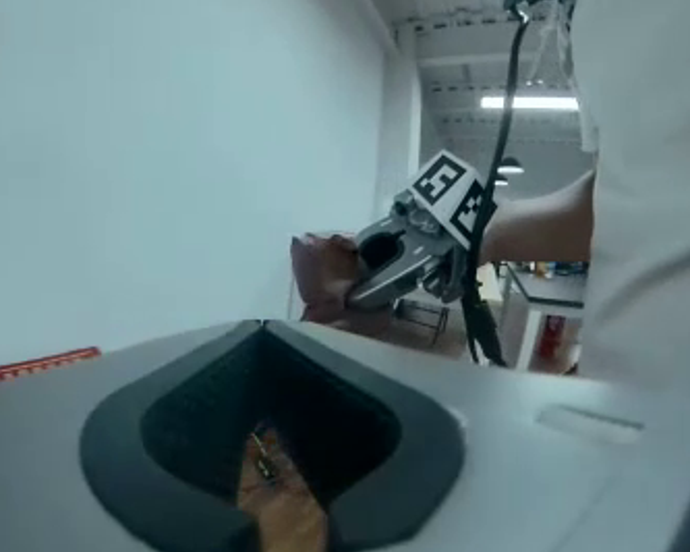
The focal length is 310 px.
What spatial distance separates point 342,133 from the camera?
1.576m

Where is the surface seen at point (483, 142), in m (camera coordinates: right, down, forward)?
(2.002, -1.729, 4.032)

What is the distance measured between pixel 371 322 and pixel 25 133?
702mm

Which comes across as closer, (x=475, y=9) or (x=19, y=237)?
(x=19, y=237)

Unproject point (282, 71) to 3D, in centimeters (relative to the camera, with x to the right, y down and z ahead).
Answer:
(-21.8, -77.7, 100.9)

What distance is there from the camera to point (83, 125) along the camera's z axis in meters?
0.466

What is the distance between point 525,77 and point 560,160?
160.0 centimetres

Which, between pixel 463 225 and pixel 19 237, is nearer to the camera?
pixel 463 225

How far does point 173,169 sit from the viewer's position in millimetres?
709

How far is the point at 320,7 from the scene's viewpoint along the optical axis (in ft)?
3.722

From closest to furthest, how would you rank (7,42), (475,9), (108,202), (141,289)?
(7,42) → (108,202) → (141,289) → (475,9)

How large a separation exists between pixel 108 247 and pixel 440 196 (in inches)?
27.90

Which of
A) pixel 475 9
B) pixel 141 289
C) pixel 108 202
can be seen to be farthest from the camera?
pixel 475 9

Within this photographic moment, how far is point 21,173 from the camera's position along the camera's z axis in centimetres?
38.7

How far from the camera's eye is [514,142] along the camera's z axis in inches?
156.39

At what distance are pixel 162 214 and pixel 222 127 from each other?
0.335 meters

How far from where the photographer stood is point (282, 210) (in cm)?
121.1

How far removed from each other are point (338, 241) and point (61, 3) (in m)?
0.753

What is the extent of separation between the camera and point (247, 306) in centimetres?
114.2

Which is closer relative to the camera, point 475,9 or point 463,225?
point 463,225

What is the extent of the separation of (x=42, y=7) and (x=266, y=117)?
0.788 m

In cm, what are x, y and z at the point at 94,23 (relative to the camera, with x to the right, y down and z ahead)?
(-54.0, -52.1, 38.7)

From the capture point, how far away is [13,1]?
0.731 feet
